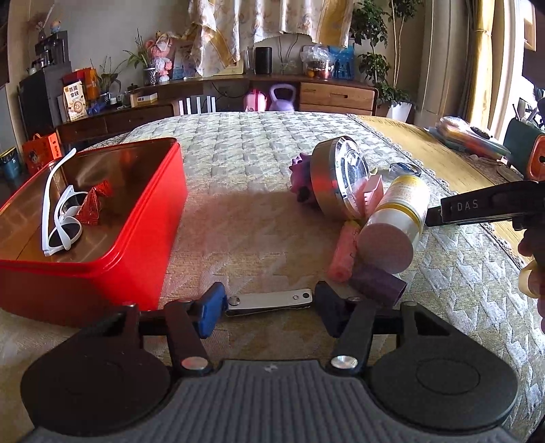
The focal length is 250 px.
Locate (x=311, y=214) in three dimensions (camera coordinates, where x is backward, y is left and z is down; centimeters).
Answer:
(-23.7, -3.9, -1.2)

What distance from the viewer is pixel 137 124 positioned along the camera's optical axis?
1.526 meters

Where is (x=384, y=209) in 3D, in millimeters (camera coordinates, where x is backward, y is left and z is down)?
(-175, -85, -13)

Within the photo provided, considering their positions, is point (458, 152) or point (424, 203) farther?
point (458, 152)

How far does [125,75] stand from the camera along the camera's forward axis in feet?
5.081

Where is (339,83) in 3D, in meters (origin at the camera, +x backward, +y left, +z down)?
(-1.399, -0.446, -0.910)

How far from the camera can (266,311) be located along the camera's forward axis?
0.497 feet

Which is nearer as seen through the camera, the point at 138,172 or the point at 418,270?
the point at 418,270

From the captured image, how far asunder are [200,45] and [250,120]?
138.7 centimetres

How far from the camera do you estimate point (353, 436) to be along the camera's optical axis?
0.035m

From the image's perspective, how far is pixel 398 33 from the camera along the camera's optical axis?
3.947 ft

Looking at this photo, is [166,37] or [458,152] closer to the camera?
[458,152]

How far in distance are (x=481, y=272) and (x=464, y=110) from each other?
1.689 meters

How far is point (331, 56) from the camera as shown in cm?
142.1

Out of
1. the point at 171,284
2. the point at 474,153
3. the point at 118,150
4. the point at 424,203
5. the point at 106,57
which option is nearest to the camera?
the point at 171,284

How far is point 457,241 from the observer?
8.18 inches

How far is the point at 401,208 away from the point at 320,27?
5.839ft

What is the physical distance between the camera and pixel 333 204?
0.196 meters

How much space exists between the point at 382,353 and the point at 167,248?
167 millimetres

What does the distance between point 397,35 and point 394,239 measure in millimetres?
1862

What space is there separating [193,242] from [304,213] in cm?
10.5

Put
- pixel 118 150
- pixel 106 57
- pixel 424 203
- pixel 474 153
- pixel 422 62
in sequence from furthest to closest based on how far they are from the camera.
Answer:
pixel 106 57, pixel 422 62, pixel 474 153, pixel 118 150, pixel 424 203

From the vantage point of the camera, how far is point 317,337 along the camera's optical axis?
13.9cm
